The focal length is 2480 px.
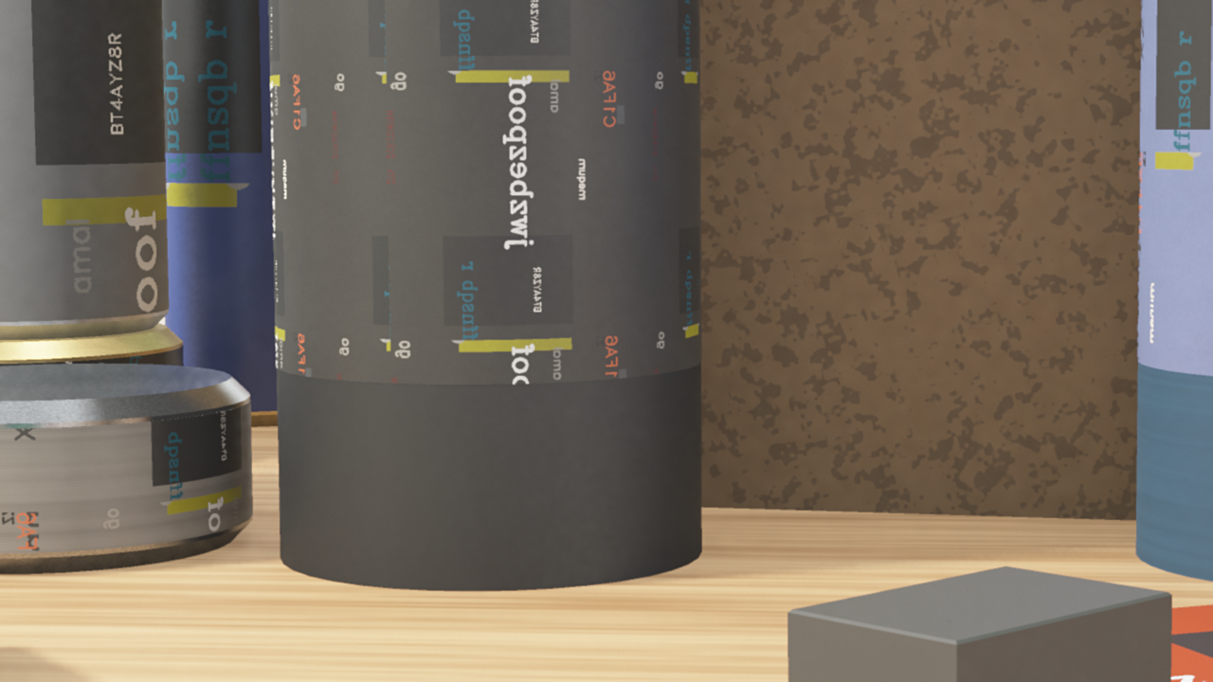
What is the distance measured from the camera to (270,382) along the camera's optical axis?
0.73 meters

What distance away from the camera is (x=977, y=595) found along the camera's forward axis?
13.51 inches

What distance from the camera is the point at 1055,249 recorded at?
552 millimetres

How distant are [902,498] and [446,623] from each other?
0.15 m

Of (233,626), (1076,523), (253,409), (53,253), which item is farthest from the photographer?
(253,409)

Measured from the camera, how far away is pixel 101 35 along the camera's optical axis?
2.079 feet

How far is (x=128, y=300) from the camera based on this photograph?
2.115ft

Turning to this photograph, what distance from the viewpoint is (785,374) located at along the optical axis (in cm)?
56.9

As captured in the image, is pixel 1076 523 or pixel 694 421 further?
pixel 1076 523

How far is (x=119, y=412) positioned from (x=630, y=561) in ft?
0.35

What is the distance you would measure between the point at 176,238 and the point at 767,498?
24.0 centimetres

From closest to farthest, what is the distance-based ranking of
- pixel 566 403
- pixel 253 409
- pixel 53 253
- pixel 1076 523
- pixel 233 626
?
pixel 233 626
pixel 566 403
pixel 1076 523
pixel 53 253
pixel 253 409

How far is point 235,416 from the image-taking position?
0.52 m

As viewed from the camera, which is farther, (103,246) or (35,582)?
(103,246)

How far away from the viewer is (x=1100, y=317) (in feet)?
1.81

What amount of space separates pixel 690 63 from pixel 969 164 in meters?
0.09

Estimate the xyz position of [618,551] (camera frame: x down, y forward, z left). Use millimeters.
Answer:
(41, 483, -2)

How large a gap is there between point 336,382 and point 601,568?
0.207 ft

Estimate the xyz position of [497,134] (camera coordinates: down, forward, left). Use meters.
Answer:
(-0.039, 0.468, 0.021)

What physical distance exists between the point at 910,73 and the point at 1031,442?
0.09 meters

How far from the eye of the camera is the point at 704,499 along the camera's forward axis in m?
0.58

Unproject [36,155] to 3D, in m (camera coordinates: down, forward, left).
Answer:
(-0.047, 0.627, 0.144)

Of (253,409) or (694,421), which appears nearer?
(694,421)
